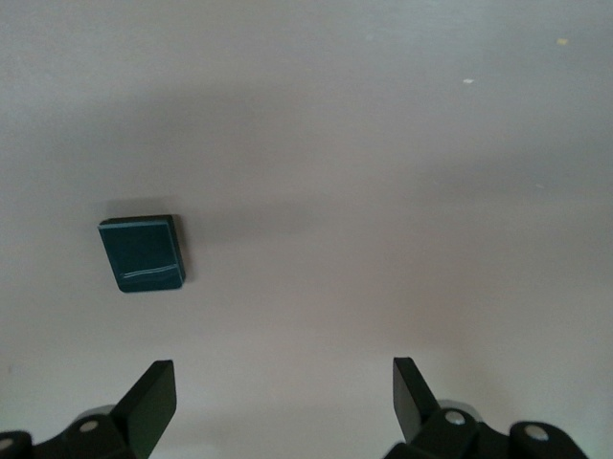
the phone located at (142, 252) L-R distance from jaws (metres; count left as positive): +0.16
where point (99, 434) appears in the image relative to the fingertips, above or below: below
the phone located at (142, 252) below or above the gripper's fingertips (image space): above
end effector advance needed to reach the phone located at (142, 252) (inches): 9
